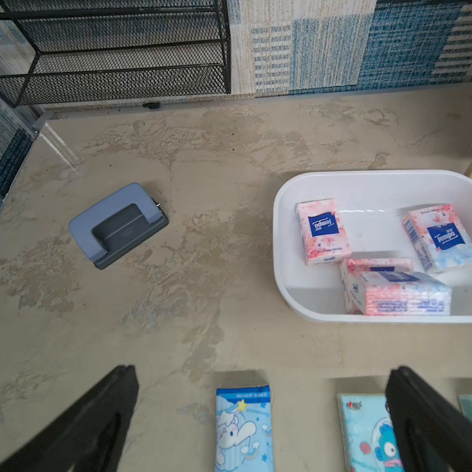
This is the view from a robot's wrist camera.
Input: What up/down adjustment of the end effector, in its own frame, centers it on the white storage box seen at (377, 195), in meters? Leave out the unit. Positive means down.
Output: 0.028
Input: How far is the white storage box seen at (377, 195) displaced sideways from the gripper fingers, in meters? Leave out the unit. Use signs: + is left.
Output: -0.143
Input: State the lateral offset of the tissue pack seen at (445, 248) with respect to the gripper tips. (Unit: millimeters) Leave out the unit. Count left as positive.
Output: -206
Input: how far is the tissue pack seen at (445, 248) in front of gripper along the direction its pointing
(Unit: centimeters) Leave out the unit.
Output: 19.5
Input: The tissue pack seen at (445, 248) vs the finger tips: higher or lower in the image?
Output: higher
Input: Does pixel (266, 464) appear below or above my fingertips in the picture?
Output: below
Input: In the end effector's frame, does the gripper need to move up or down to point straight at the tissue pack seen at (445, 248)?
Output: down
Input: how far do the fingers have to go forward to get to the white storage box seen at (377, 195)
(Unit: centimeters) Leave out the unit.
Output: 25.3
